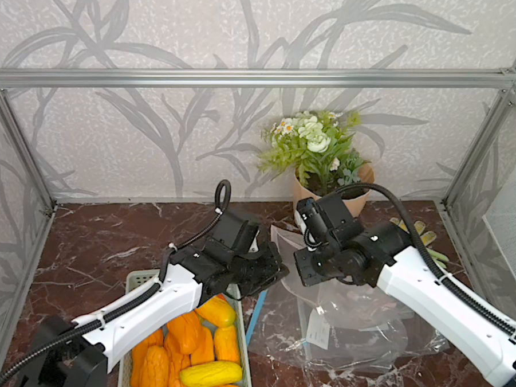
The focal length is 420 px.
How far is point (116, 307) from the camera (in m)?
0.525
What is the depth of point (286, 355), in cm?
93.3
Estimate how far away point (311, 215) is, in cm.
63.3
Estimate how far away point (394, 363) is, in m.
0.912
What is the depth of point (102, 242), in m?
1.141
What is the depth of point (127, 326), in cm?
50.8
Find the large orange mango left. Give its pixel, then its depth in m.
(154, 380), 0.809 m
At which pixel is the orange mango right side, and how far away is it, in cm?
(227, 337), 90.7 cm
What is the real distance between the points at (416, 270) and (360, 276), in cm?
7.6
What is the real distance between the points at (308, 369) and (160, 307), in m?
0.488
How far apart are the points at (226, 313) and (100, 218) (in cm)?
50.5
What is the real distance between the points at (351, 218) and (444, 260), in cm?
60.6
